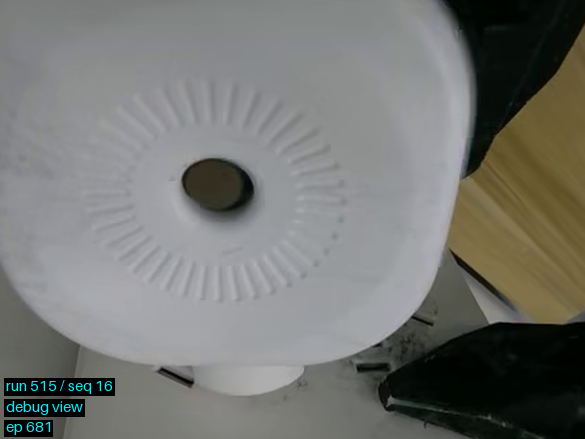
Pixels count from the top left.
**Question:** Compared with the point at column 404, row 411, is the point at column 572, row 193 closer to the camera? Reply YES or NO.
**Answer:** NO

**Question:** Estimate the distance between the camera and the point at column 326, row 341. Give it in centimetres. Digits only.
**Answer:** 8.4

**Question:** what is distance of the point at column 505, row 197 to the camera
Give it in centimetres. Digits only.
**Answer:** 41.5

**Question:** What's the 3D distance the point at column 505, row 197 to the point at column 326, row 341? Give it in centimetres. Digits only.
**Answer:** 37.0

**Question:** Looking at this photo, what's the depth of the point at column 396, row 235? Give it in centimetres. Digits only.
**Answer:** 6.9

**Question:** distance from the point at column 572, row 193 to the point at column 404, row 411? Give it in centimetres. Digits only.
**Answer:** 39.3

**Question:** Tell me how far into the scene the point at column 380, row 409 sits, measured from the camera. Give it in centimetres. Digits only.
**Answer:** 9.1

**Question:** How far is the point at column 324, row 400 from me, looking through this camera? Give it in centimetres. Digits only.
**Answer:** 8.7

